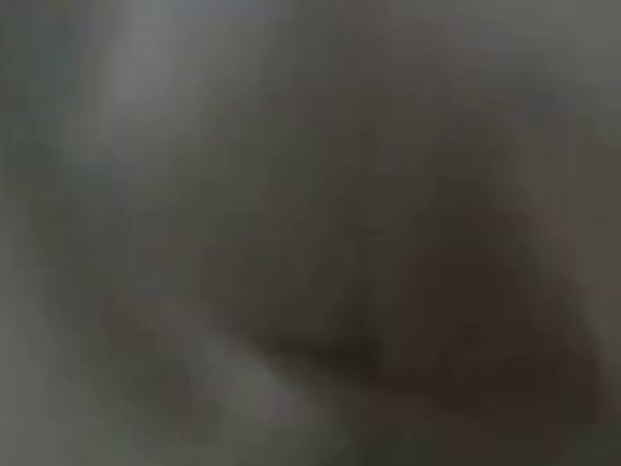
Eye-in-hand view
<question>depth from camera for pixel [130, 402]
(Unit: centimeters) Leave out the unit.</question>
<answer>9.5</answer>
<question>Taking 20 cm as the threshold, is pixel [49, 414] beyond it from the camera? Write 1 for yes and 0 for no.</question>
<answer>0</answer>
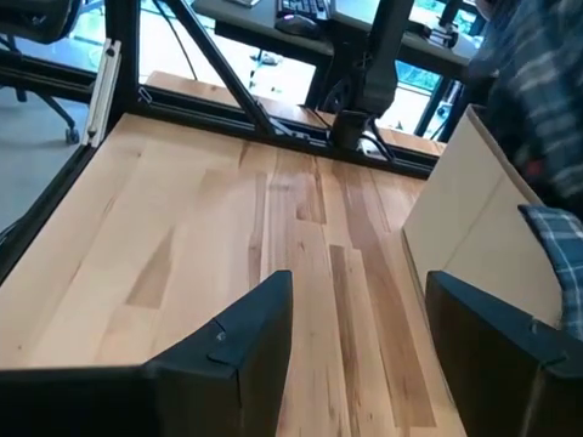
<question>depth from camera for pixel [328, 395]
(Unit: centimeters) Leave out the unit.</question>
<answer>36.5</answer>
<question>Taking 19 cm as the threshold, is pixel [569, 77] beyond it from the camera? Write 1 for yes and 0 for no.</question>
<answer>1</answer>
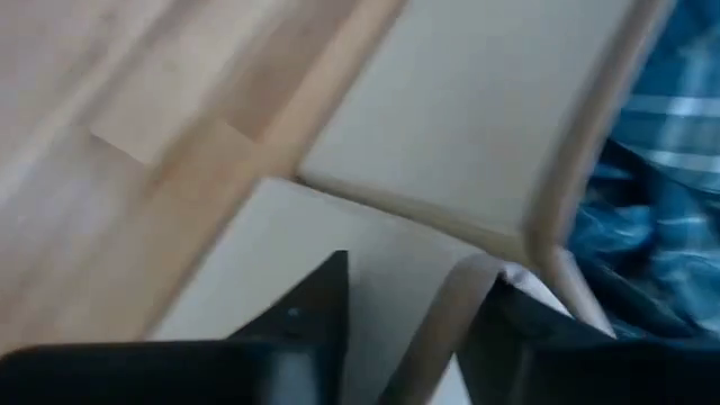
<question>depth from camera for pixel [90, 70]
(Unit: centimeters) Leave out the unit.</question>
<answer>20.3</answer>
<question>Taking 10 cm as the threshold, is pixel [62, 108] beyond it from the camera? Write 1 for yes and 0 for no.</question>
<answer>1</answer>
